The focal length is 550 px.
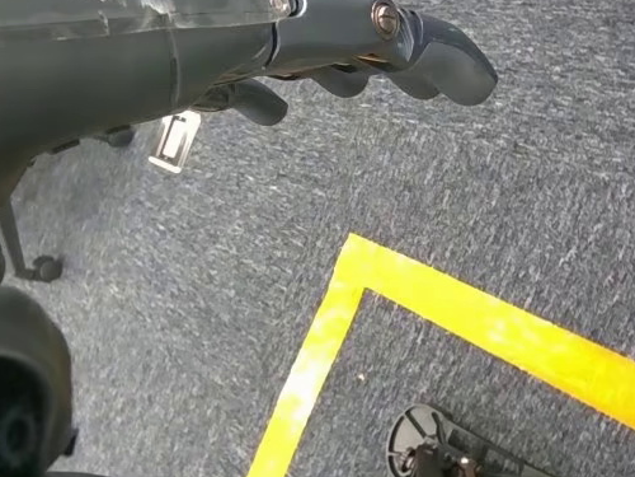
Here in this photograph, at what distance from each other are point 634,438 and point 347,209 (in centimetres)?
42.5

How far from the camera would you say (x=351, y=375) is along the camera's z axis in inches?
27.35

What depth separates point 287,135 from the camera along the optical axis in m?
0.846

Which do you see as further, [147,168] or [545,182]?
[147,168]

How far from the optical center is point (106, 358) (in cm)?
105.3

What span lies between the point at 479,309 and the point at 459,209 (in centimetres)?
12.0

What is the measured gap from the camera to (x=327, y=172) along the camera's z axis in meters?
0.781

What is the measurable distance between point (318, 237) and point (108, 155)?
0.626m

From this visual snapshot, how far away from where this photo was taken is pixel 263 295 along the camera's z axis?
818 millimetres

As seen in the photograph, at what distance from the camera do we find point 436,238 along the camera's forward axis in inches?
25.67

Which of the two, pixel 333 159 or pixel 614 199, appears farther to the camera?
pixel 333 159

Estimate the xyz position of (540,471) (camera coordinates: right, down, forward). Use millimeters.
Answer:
(217, 226, 519)

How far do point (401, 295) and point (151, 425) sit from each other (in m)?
0.525

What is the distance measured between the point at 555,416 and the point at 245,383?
44.3 cm

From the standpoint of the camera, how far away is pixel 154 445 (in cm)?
92.0

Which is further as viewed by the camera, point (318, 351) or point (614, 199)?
point (318, 351)

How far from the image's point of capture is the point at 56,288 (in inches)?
47.90

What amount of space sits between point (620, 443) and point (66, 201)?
1175 mm

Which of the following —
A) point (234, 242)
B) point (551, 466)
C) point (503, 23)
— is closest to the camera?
point (551, 466)

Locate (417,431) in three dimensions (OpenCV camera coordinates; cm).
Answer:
(11.1, 21.4, 60.1)

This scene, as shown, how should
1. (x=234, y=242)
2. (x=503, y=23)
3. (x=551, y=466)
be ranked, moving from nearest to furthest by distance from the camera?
1. (x=551, y=466)
2. (x=503, y=23)
3. (x=234, y=242)

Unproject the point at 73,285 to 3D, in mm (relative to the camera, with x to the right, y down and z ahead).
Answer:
(-515, 99, 1176)

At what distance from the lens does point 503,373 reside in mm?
571
